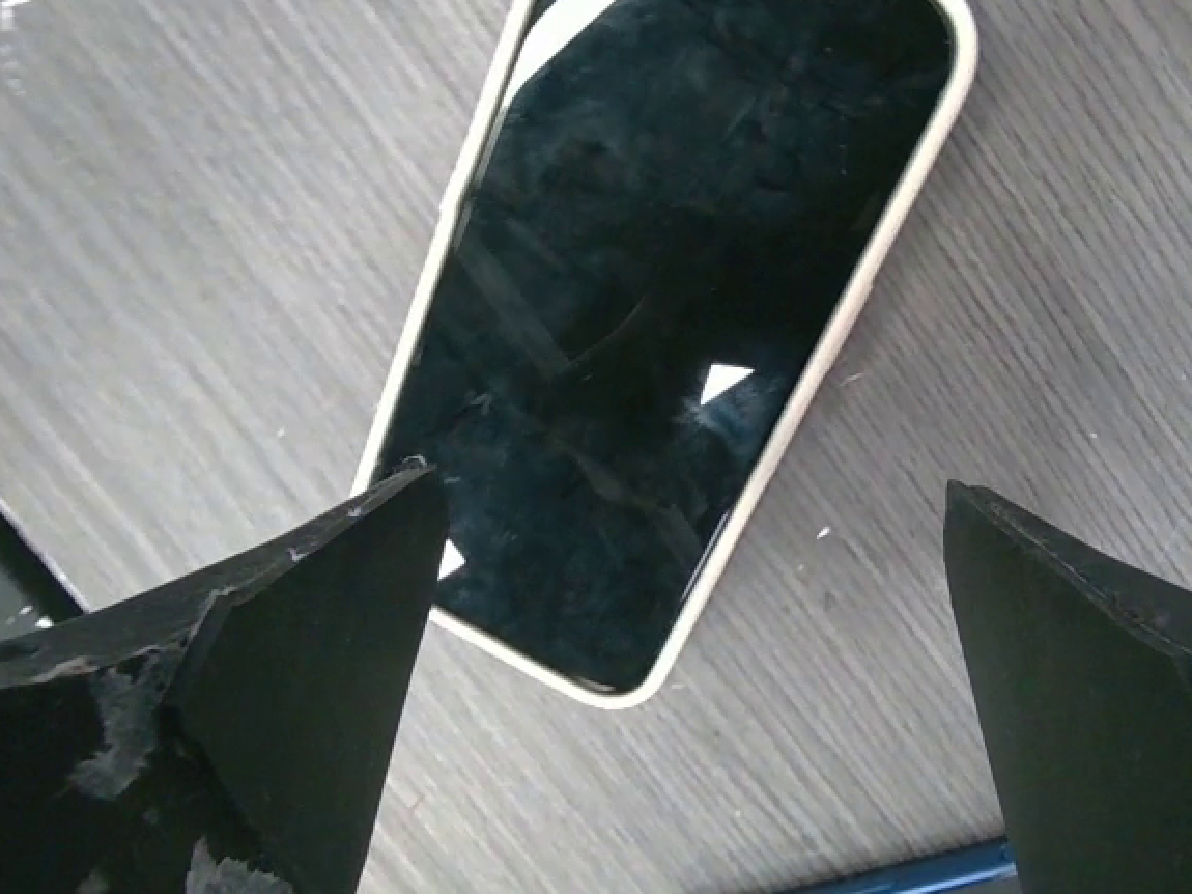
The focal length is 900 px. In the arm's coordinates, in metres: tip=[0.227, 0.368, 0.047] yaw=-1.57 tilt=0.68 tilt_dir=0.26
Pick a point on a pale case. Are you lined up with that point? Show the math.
Pale case: pixel (674, 295)
Going straight down, the gripper lands at: (711, 467)
Gap right in the image ≈ -0.006 m
Gap up in the image ≈ 0.032 m
Image right, in the arm's axes = (cos(yaw), sin(yaw)) = (cos(-1.57), sin(-1.57)) = (0.001, -1.000)
Image up, in the arm's axes = (-sin(yaw), cos(yaw)) = (1.000, 0.001)
Move = gap right × image right + gap up × image up = -0.006 × (0.001, -1.000) + 0.032 × (1.000, 0.001) = (0.032, 0.006) m
Goal = tip + move = (0.227, 0.368) + (0.032, 0.006) = (0.259, 0.374) m
Length of the move = √(0.032² + 0.006²) = 0.033 m
Lined up (within 0.02 m)? 0.033 ≥ 0.02, so no
